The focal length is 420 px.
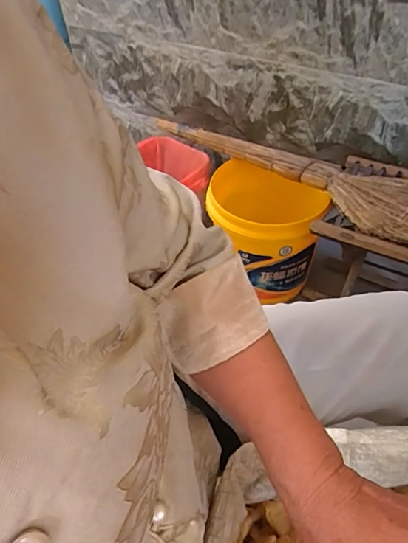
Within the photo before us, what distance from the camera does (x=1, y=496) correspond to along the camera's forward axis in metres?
0.114

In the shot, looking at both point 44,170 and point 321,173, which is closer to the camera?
point 44,170

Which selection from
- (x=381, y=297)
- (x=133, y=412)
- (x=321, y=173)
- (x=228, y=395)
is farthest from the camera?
(x=321, y=173)

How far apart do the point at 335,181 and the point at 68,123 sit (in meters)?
0.739

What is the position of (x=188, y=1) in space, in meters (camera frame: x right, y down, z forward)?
(-0.034, -0.595, 0.982)

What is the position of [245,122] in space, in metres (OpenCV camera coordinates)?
(0.103, -0.368, 1.088)

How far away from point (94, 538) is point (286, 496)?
0.492 ft

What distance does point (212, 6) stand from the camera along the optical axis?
37.72 inches

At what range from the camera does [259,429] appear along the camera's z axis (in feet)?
0.860

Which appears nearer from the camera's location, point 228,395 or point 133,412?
point 133,412

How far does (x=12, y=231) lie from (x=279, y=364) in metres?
0.201

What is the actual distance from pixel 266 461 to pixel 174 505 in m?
0.064

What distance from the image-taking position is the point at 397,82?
87.8 cm

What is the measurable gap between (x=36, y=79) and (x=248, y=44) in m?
0.943

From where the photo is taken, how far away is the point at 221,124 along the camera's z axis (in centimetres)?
112.7

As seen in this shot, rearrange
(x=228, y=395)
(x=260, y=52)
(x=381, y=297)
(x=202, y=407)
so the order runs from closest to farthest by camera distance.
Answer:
1. (x=228, y=395)
2. (x=202, y=407)
3. (x=381, y=297)
4. (x=260, y=52)

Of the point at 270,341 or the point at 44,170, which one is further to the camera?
the point at 270,341

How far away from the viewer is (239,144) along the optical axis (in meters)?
0.956

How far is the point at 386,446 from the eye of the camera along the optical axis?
39.5 centimetres

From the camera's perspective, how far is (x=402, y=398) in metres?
0.474

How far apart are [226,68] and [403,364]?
2.718 feet

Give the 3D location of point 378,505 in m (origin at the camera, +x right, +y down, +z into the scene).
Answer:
(0.099, 0.133, 0.231)

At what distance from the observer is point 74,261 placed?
16.9 centimetres
